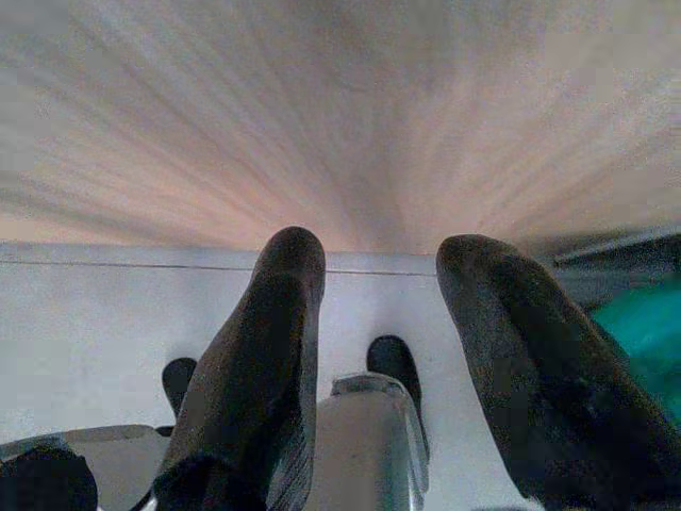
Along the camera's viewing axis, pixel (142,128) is 15.8 centimeters out.
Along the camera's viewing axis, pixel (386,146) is 16.8 centimeters out.
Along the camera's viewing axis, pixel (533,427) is 6.2 centimeters out.
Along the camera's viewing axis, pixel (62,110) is 14.7 centimeters out.
